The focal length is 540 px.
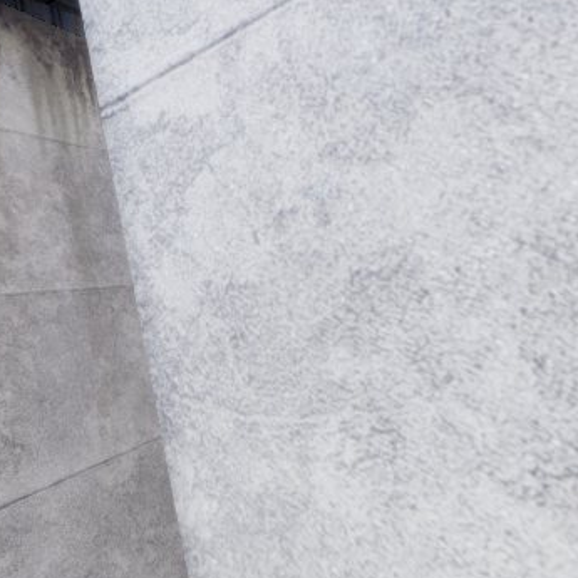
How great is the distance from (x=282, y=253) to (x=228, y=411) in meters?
0.38

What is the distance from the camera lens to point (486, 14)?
0.95 meters

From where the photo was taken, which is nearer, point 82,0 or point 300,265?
point 300,265

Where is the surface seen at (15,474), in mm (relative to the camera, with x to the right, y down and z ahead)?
(-1849, 1223, 3725)

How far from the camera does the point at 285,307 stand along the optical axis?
1190mm

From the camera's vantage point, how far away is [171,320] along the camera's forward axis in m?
1.34

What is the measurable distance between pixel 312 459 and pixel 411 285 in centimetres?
42

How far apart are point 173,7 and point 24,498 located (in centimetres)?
357

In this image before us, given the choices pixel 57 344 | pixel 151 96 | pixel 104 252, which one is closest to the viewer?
pixel 151 96

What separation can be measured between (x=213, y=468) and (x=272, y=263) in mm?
492

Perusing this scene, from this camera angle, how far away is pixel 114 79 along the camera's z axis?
1.39 metres

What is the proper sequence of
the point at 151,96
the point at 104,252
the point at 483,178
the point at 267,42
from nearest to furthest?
the point at 483,178 → the point at 267,42 → the point at 151,96 → the point at 104,252

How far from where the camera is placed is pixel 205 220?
4.18 feet

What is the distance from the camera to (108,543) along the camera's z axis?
168 inches

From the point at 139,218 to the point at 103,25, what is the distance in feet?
1.91

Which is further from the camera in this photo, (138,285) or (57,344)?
(57,344)

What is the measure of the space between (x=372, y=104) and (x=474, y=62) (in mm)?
203

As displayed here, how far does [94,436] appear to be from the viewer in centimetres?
435

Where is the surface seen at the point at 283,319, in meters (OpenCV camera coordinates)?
(-0.02, 0.06, 1.19)

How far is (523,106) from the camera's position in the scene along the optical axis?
0.94 meters

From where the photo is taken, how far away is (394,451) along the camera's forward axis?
3.62 feet

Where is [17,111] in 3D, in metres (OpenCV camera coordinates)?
(-2.35, -1.52, 4.27)

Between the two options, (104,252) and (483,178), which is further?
(104,252)
